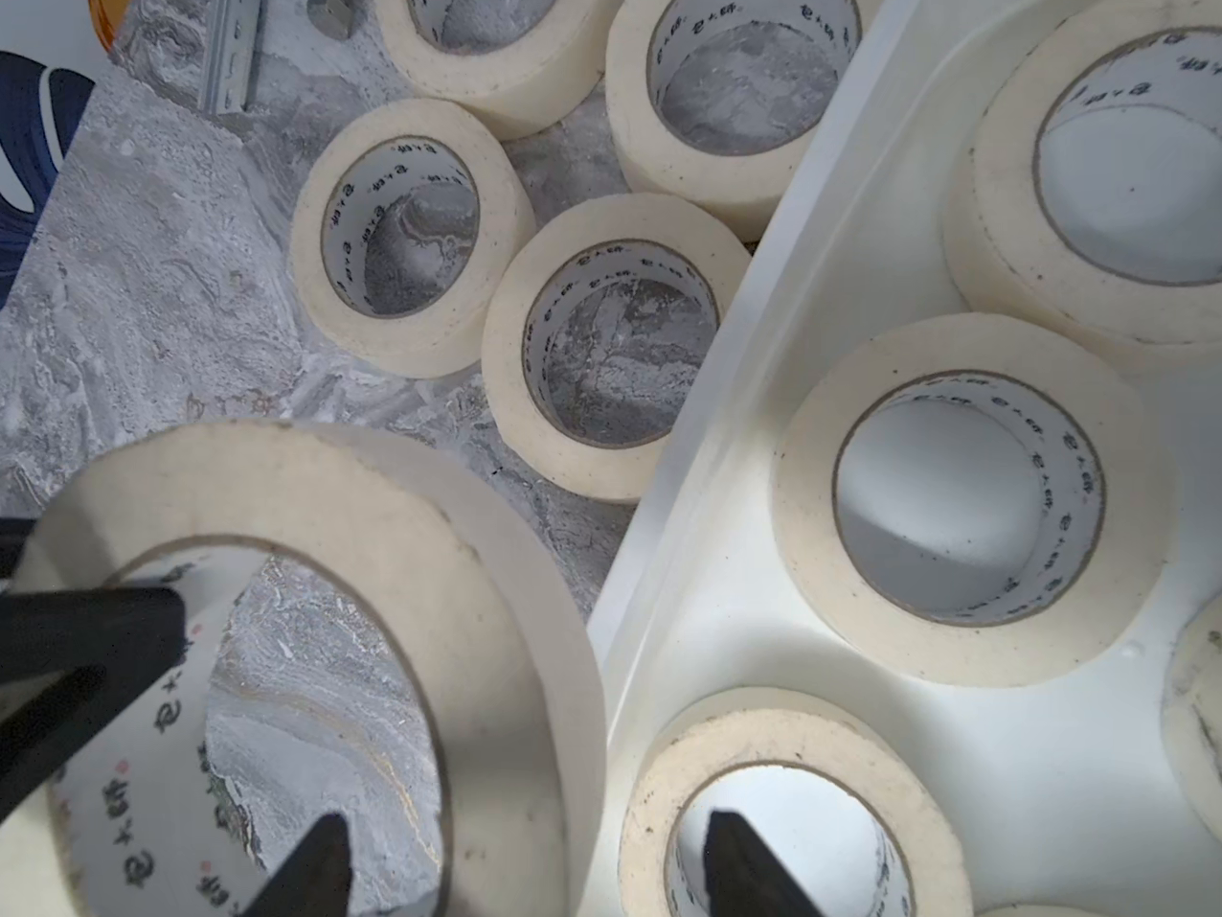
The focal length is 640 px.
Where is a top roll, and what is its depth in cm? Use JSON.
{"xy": [521, 85], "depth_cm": 29.2}
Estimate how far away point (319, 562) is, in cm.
9.4
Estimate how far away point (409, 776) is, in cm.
29.7
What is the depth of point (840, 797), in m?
0.250
